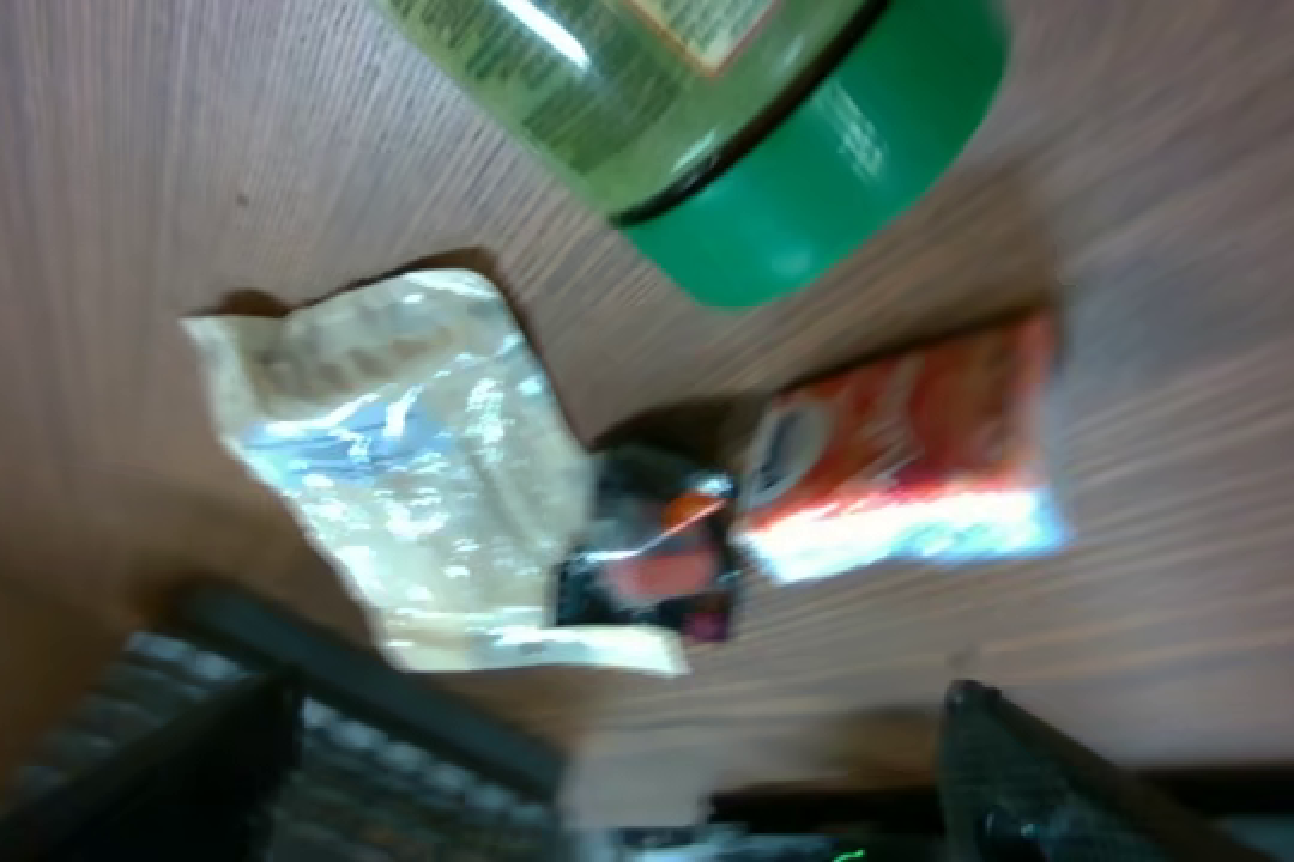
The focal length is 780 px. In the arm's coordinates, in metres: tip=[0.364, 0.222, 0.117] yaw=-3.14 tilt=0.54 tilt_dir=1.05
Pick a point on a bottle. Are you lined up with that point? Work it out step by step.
Bottle: at (748, 123)
Where the gripper would land: (780, 154)
Offset right in the image ≈ 0.000 m
Offset up in the image ≈ 0.043 m
Image right, in the arm's axes = (cos(yaw), sin(yaw)) = (cos(-3.14), sin(-3.14)) = (-1.000, -0.002)
Image up, in the arm's axes = (-sin(yaw), cos(yaw)) = (0.002, -1.000)
Move = offset right × image right + offset up × image up = 0.000 × (-1.000, -0.002) + 0.043 × (0.002, -1.000) = (0.000, -0.043) m
New position = tip + move = (0.364, 0.222) + (0.000, -0.043) = (0.364, 0.179) m
Distance to move = √(0.000² + (-0.043)²) = 0.043 m
Lined up (within 0.02 m)? 0.043 ≥ 0.02, so no
